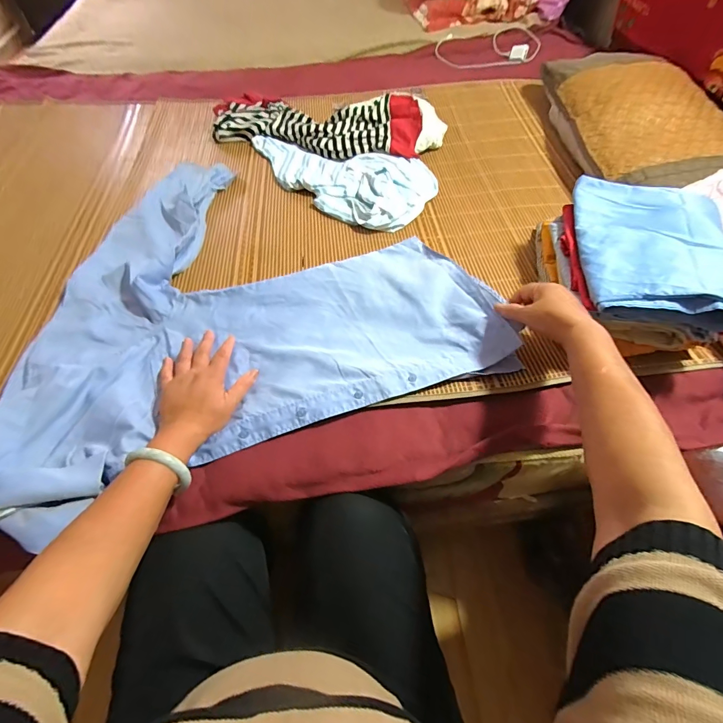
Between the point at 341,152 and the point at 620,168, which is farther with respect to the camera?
the point at 341,152

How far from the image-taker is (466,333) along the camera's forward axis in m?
0.56

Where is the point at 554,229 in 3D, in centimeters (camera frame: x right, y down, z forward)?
(31.7, -21.8, 61.5)

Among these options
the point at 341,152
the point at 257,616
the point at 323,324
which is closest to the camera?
the point at 257,616

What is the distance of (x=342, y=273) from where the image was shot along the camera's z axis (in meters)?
0.62

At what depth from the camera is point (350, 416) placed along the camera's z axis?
0.50 metres

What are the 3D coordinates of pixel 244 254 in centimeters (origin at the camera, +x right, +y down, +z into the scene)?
(-21.6, -19.7, 68.6)

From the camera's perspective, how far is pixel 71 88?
0.98 m

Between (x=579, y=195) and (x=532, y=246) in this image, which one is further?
(x=532, y=246)

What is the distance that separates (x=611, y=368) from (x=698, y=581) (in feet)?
0.66

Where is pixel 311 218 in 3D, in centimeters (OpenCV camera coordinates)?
(-10.0, -28.3, 74.1)

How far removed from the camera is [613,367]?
14.67 inches

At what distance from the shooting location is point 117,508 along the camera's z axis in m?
0.36

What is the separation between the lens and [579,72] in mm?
890

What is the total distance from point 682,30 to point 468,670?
150.4cm

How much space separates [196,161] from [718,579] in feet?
3.56

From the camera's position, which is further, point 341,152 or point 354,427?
point 341,152

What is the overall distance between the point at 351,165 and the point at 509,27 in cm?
90.2

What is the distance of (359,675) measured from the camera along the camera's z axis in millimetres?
354

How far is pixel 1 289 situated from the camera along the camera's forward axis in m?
0.63

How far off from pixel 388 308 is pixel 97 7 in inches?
66.46

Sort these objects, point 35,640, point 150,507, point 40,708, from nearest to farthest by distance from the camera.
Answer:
point 40,708, point 35,640, point 150,507

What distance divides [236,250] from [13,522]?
500 mm
